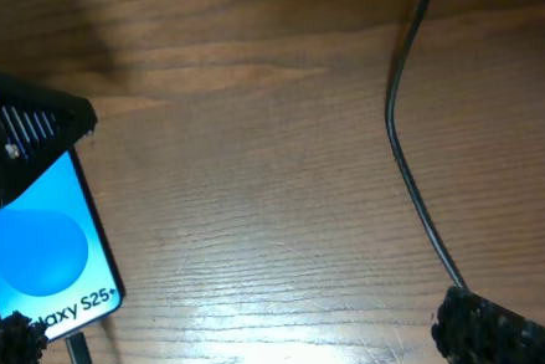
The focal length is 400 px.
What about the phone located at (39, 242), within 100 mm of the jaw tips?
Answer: no
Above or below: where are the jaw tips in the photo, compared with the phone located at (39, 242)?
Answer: below
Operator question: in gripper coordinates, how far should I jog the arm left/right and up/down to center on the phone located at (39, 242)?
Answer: left: 129 mm, then down: 78 mm
